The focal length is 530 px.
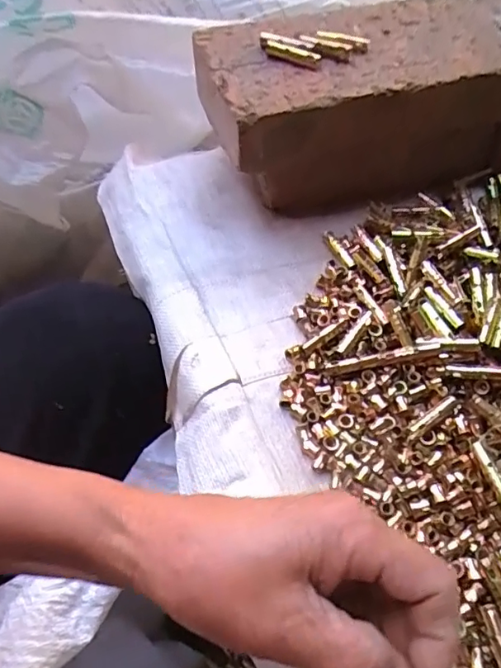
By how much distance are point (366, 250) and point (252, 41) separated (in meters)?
0.179

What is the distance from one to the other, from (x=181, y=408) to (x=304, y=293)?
0.127 m

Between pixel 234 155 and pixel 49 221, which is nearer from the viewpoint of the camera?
pixel 234 155

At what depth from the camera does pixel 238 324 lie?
382 mm

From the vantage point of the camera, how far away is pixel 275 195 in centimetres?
43.9

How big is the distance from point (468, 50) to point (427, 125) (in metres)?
0.064

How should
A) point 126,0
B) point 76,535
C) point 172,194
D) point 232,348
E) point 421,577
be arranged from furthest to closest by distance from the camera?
point 126,0, point 172,194, point 232,348, point 76,535, point 421,577

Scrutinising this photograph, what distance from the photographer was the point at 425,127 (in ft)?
1.370

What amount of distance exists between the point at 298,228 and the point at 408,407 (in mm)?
184

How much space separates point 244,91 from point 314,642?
1.119 ft

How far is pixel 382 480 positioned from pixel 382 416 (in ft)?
0.134

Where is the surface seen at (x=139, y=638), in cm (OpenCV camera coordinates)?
(-9.9, 27.1, 46.6)

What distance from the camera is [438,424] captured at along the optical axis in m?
0.328

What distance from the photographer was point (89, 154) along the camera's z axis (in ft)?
2.016

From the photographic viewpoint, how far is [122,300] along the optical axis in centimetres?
39.9

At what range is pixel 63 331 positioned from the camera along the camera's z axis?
387 mm

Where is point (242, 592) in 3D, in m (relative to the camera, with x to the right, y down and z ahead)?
(-0.003, 0.093, 0.187)

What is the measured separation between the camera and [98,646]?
42.1 cm

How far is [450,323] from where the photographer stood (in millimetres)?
367

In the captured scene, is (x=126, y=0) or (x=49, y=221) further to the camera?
(x=49, y=221)

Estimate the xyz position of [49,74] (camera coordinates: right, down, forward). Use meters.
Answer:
(-0.196, -0.252, 0.535)

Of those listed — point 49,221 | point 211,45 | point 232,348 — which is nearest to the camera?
point 232,348

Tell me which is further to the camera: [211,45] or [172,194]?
[172,194]
